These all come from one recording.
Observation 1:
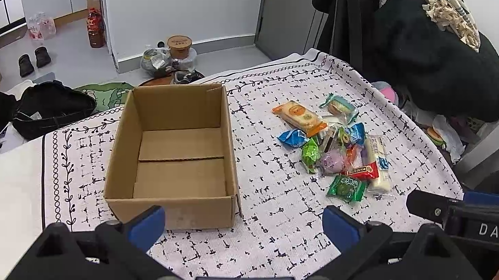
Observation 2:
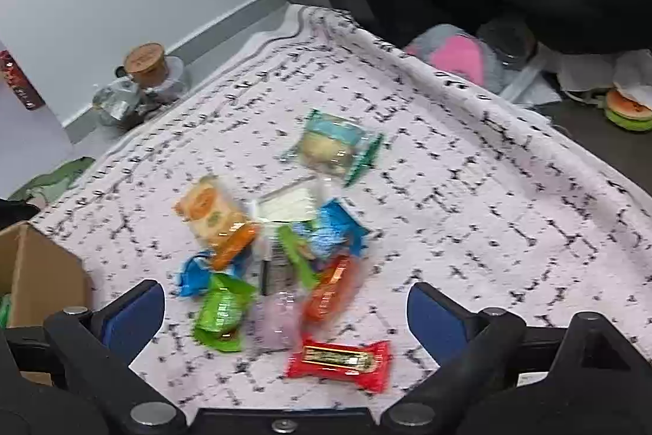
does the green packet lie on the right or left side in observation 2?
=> Left.
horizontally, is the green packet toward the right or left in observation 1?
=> Right.
